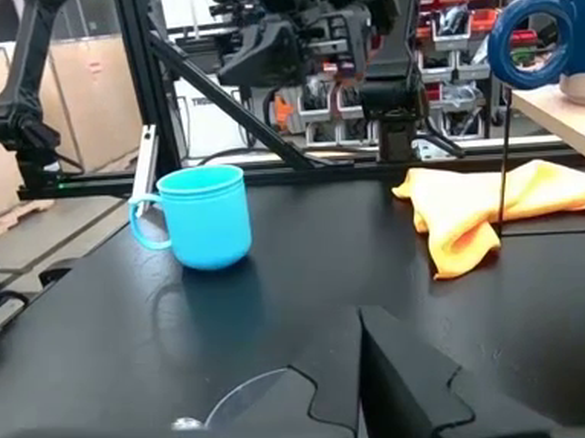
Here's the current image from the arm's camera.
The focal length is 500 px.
Is pixel (451, 226) in excess of 100 centimetres from the lens?
No

what's the real distance pixel (465, 95) to pixel (155, 177)
(Unit: cm) Tell me briefly.
roughly 234.2 centimetres

From where this photo was taken, how far away is pixel (104, 64)? (Unit: cm) Tell me briefly.
Somewhere near 377.7 centimetres.

Going by depth from the camera, is pixel (155, 177) the nearer one relative to pixel (465, 95)?
Yes

I need to know if pixel (245, 43) is closer than 30 centimetres to the camera.
No

